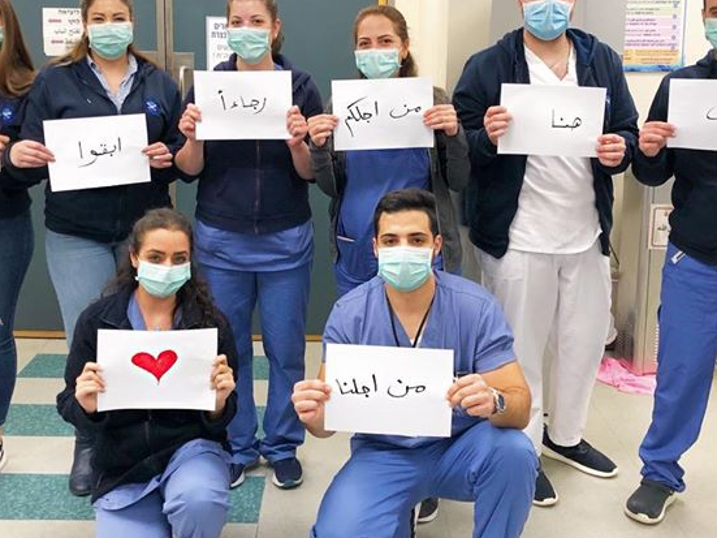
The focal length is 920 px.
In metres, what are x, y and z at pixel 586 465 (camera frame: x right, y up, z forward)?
(0.78, -0.68, 3.17)

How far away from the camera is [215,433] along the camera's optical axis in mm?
2377

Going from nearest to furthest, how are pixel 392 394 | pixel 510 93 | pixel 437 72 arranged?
pixel 392 394 < pixel 510 93 < pixel 437 72

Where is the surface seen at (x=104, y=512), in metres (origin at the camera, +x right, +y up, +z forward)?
(-0.62, -0.60, 2.27)

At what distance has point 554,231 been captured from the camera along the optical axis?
2.78 m

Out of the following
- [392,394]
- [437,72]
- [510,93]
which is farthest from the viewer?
[437,72]

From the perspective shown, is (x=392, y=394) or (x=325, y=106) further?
(x=325, y=106)

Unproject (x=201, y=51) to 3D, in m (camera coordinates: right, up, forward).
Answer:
(-0.73, 1.01, 4.25)

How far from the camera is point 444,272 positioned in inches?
93.3

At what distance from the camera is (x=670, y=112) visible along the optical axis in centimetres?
261

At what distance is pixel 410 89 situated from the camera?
103 inches

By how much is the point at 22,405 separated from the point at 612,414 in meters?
2.36

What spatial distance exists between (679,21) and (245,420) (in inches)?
109

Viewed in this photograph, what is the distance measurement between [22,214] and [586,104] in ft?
5.83

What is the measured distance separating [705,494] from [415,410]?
1.41m

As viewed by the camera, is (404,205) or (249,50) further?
(249,50)

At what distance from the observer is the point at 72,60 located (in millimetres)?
2738

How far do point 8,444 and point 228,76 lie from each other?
1616 mm

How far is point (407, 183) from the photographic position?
8.91 ft

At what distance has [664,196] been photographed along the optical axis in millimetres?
4035

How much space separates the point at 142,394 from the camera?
87.0 inches

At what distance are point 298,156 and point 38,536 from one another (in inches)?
53.1

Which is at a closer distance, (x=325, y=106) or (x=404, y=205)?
(x=404, y=205)
